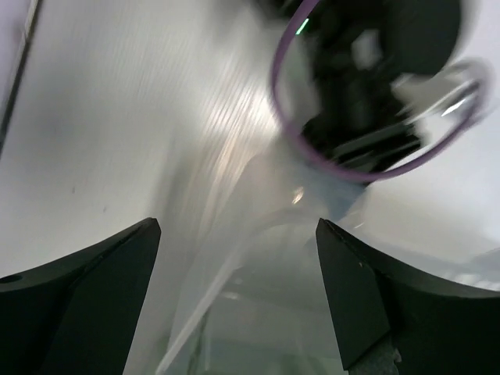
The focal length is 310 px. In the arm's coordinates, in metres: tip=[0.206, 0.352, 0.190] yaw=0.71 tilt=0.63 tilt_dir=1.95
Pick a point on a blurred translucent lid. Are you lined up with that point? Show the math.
Blurred translucent lid: at (266, 297)
Going straight down, the gripper lands at: (204, 157)
Error right in the image ~ 0.071 m
Error up in the image ~ -0.183 m
Image right, in the arm's axes = (cos(yaw), sin(yaw)) = (cos(0.71), sin(0.71)) = (0.758, 0.652)
Image up, in the arm's axes = (-sin(yaw), cos(yaw)) = (-0.652, 0.758)
Move = error right * image right + error up * image up = 0.071 * (0.758, 0.652) + (-0.183) * (-0.652, 0.758) = (0.173, -0.092) m
Target = tip + move = (0.206, 0.352) + (0.173, -0.092) = (0.379, 0.260) m
Length of the move = sqrt(0.173**2 + (-0.092)**2) = 0.196 m
Lined up (within 0.02 m)? 0.196 >= 0.02, so no
